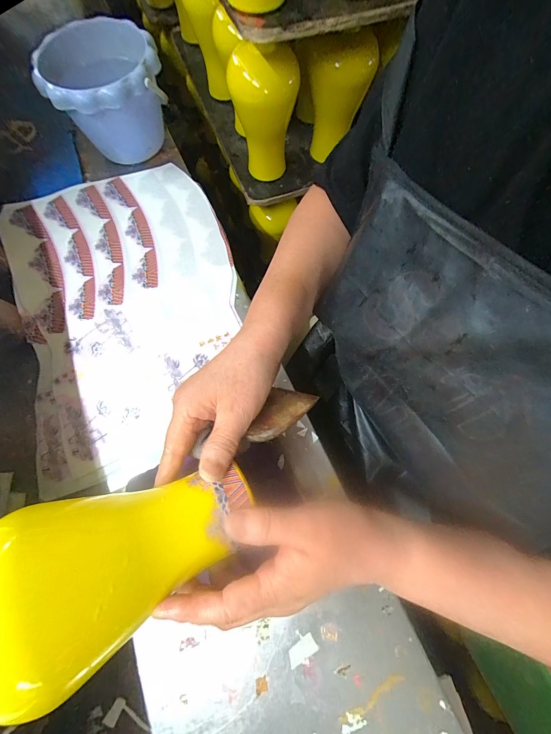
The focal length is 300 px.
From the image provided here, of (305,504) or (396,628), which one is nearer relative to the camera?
(305,504)

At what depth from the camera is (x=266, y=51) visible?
0.392 meters

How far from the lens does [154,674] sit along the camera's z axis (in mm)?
280

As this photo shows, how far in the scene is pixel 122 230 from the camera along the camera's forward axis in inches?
17.15

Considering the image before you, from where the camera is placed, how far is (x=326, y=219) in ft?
0.992

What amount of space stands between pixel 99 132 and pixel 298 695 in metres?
0.686

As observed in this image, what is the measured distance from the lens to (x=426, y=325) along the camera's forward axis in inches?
8.03

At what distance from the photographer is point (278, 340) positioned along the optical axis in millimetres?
245

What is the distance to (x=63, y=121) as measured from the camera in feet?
1.543

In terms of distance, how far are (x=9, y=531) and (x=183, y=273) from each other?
31.9 centimetres

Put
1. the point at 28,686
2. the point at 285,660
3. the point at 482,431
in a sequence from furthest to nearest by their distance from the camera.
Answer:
the point at 285,660 → the point at 482,431 → the point at 28,686

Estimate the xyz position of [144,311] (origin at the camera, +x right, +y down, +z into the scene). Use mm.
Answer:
(-169, -72, 388)

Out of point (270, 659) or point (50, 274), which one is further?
point (50, 274)

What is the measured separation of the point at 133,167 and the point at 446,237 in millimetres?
518

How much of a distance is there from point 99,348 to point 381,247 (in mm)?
339

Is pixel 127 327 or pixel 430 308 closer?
pixel 430 308

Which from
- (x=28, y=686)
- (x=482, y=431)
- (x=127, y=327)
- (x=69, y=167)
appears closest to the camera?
(x=28, y=686)

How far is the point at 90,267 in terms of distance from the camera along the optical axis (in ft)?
1.364

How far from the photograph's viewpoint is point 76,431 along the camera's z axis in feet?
1.119

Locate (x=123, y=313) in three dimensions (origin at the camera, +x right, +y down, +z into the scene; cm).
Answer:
(-19.6, -6.9, 38.9)

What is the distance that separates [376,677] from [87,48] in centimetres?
82.9

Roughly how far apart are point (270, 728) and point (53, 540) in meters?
0.261

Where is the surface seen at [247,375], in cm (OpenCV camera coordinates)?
(-2.1, 0.6, 22.9)
